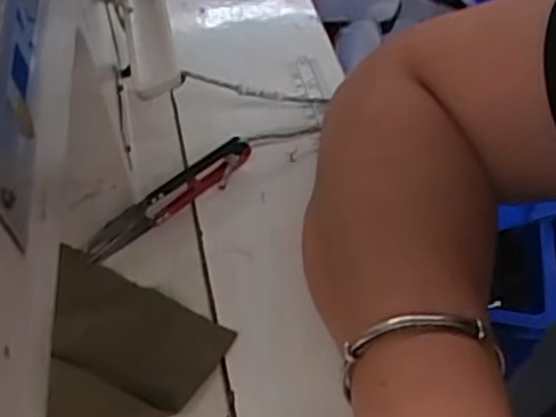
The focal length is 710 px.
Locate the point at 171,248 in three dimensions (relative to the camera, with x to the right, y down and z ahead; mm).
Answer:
(-55, 21, 367)

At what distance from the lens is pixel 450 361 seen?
262 millimetres

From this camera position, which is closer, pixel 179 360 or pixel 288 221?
pixel 179 360

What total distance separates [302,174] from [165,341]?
0.415 ft

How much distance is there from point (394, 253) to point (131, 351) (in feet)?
0.436

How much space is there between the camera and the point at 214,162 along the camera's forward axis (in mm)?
393

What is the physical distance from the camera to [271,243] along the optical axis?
371 millimetres

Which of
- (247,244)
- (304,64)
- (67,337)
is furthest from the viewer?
(304,64)

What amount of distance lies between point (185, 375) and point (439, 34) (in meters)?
0.197

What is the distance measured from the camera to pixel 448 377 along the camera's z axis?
0.258 meters

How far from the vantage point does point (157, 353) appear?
33.3 centimetres

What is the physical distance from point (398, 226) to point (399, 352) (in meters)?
0.088

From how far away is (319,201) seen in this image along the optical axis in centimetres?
34.8

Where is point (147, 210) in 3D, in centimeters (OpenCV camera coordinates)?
(-6.9, 0.1, 37.4)

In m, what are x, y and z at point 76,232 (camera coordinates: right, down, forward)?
(-0.100, 0.012, 0.355)

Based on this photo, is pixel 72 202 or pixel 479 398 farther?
pixel 72 202

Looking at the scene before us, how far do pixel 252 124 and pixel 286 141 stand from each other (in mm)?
40

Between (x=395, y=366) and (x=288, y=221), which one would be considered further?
(x=288, y=221)

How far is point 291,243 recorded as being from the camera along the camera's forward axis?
1.224ft

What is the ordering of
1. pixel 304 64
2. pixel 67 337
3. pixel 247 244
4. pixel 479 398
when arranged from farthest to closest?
pixel 304 64 > pixel 247 244 > pixel 67 337 > pixel 479 398

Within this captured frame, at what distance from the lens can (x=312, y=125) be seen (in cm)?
43.7

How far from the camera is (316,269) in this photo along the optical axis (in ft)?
1.159

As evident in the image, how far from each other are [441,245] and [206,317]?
11.7 cm
